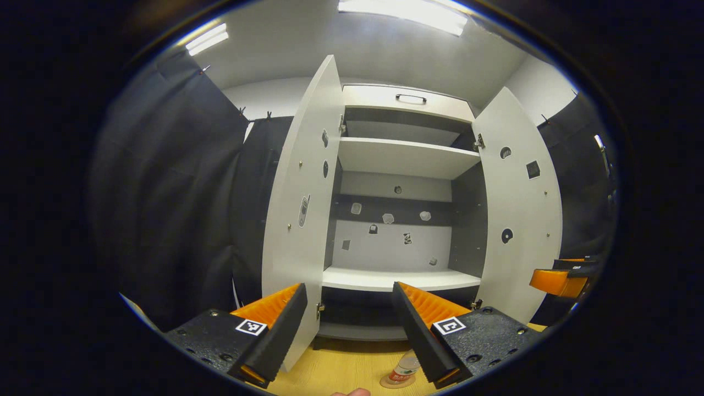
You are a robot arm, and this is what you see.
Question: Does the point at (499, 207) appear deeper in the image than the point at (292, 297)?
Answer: Yep

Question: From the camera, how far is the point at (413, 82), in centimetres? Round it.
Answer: It's 152 cm away.

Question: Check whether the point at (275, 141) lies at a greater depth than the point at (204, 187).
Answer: Yep

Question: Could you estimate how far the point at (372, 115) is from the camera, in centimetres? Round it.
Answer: Around 56 cm.

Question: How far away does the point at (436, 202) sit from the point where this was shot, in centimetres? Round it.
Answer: Roughly 70 cm.

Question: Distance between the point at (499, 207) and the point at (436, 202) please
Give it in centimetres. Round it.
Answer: Around 35 cm.

